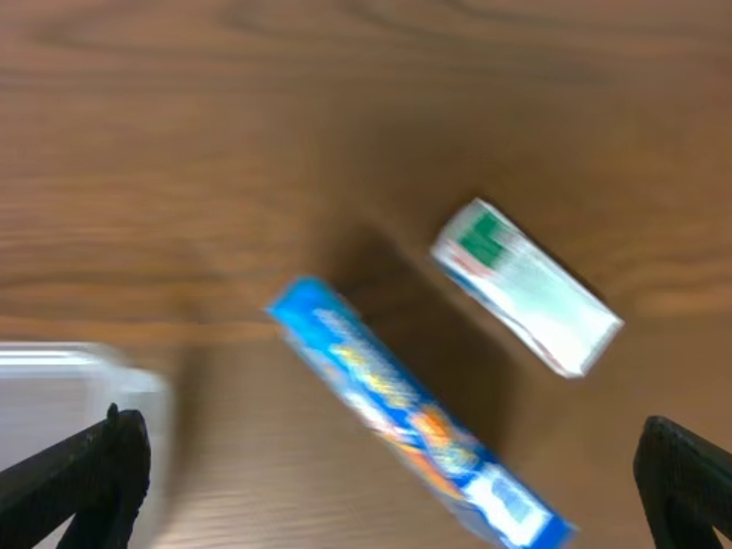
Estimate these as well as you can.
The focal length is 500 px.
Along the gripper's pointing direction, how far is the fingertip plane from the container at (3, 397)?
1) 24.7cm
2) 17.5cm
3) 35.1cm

2)

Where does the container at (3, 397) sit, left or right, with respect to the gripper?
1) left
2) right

1)

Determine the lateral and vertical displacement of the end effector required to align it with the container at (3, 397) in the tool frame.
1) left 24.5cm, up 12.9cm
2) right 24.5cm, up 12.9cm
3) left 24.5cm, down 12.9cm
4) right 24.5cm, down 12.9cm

3)

